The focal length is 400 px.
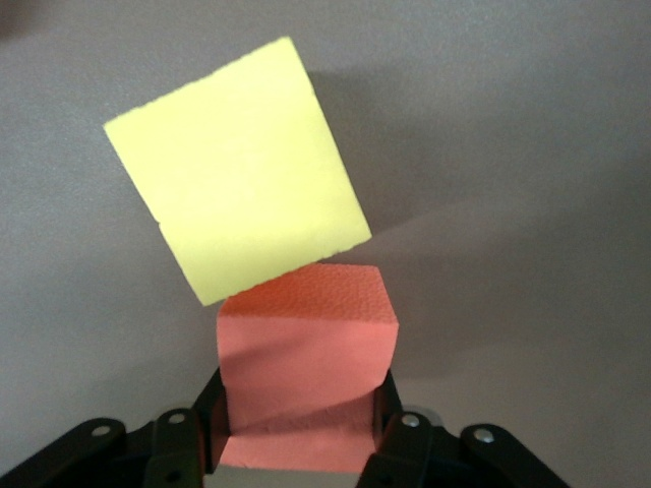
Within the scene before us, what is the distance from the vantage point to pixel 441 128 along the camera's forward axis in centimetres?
16.7

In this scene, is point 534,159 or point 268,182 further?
point 534,159

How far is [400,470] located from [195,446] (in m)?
0.051

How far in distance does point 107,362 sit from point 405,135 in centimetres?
18.1

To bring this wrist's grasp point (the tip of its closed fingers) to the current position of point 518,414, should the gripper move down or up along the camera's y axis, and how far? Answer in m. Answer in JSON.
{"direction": "down", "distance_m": 0.024}

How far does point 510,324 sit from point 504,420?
0.181 ft

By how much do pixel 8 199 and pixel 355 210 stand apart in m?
0.163

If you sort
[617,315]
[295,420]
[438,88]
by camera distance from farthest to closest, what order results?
[617,315], [438,88], [295,420]

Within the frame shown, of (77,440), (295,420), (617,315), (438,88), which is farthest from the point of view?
(617,315)

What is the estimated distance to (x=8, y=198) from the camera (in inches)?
6.91

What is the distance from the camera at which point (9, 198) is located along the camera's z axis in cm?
17.5

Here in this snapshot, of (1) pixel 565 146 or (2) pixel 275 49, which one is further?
(1) pixel 565 146

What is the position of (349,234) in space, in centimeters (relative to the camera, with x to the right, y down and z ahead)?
(0.6, -0.4, 11.8)

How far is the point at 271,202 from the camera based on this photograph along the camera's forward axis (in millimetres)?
115

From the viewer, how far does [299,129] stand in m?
0.110

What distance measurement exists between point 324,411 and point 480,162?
120mm

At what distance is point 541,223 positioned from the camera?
0.580 feet

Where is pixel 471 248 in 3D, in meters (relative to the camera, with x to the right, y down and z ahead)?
(0.065, 0.000, 0.180)

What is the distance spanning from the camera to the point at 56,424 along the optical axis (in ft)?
0.681

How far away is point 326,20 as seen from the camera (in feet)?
0.512

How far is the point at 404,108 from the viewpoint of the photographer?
6.48 inches

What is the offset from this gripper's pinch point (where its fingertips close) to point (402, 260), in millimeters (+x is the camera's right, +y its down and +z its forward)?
(44, -57, 18)

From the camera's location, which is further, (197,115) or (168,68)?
(168,68)

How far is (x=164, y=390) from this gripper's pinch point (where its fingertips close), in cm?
8.4

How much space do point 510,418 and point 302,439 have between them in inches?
4.79

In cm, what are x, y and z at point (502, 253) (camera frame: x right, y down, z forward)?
(8.0, 0.2, 18.1)

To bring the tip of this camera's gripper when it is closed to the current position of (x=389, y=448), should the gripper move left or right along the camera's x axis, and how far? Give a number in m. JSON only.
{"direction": "right", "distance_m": 0.025}
